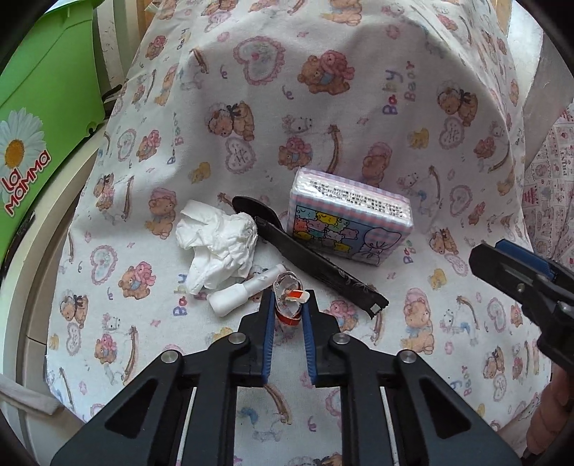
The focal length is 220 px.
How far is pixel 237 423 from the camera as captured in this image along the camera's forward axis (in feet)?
0.297

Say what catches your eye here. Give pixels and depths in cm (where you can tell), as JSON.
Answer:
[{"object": "black plastic spoon", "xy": [305, 258], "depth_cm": 13.8}, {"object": "crumpled white tissue", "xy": [219, 247], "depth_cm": 13.2}, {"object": "green lidded bin", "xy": [43, 118]}, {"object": "pastel tissue pack", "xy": [350, 222], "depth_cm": 11.9}, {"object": "bear-print cloth", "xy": [323, 108], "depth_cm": 11.9}, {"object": "white tube", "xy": [244, 294], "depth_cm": 12.9}]

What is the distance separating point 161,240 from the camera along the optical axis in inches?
6.07

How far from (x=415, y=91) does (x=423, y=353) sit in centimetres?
17.5

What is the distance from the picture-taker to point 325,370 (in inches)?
2.61

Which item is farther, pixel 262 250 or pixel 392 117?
pixel 262 250

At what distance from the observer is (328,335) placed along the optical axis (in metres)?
0.083

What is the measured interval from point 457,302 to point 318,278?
0.403 feet

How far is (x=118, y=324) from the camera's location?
0.377ft

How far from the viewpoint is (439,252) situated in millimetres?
161

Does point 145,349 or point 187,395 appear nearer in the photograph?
point 187,395

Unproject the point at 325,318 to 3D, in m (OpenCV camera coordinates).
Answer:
(0.018, 0.036, 0.094)

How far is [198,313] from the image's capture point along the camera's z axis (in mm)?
128

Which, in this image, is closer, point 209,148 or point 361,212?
point 361,212

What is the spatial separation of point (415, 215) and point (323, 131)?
0.107 m

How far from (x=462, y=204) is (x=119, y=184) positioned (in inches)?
12.30

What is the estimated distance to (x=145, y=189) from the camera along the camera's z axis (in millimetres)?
137

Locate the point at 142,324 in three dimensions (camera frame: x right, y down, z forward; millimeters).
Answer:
(-97, 58, 118)
